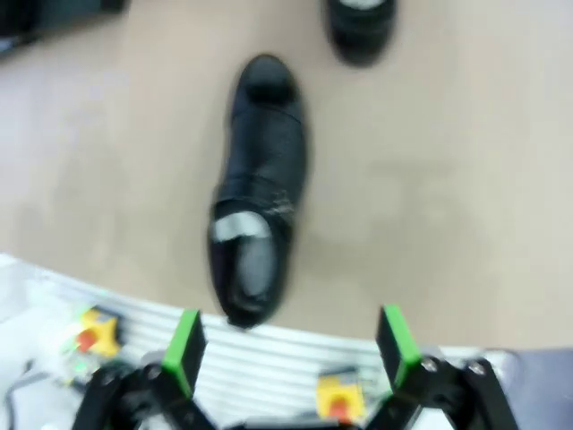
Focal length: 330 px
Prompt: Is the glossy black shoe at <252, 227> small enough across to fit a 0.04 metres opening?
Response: no

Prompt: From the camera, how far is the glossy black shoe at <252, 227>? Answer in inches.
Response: 10.7 inches

